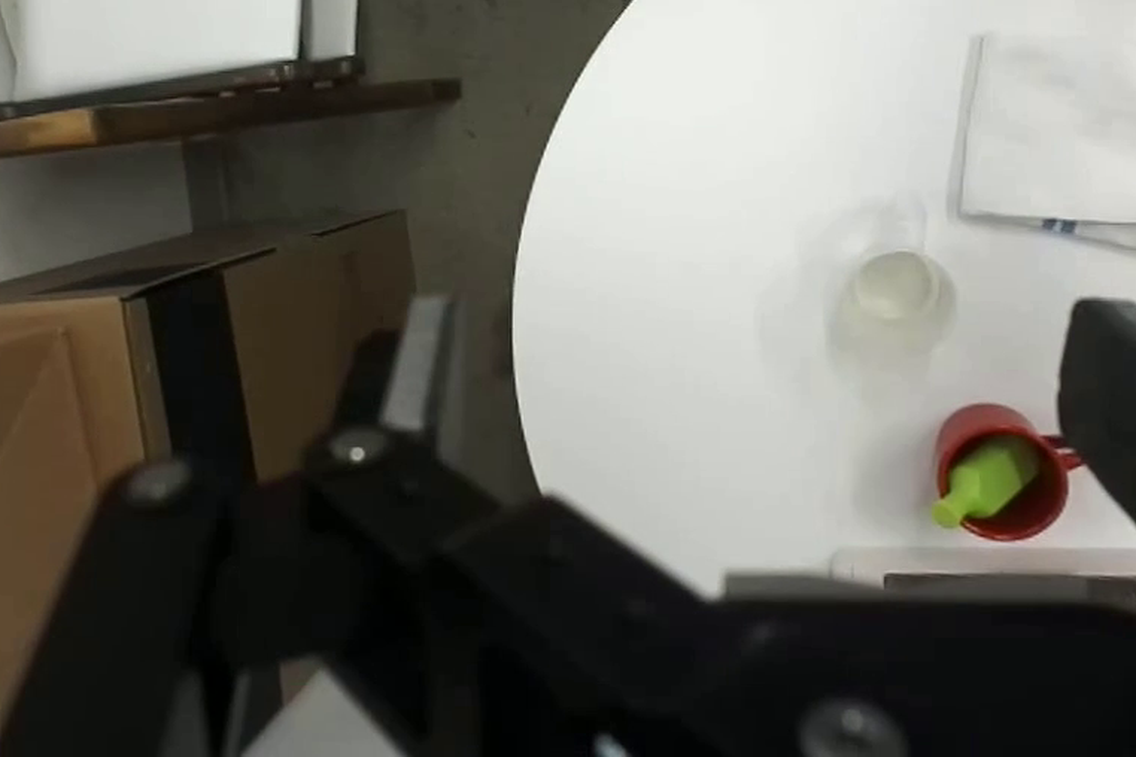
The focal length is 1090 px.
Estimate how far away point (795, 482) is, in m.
0.93
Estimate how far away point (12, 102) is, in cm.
125.8
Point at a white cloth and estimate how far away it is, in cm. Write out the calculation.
Position in the image: (1090, 125)
Edge pixels: (1082, 237), (1100, 38)
Size in the image = √((1100 - 1082)² + (237 - 38)²) = 200 px
Actual size ≈ 14.9 cm
Distance = focal length · actual size / size in the image = 1090 · 14.9 / 200 = 81.2 cm
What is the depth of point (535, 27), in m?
1.56
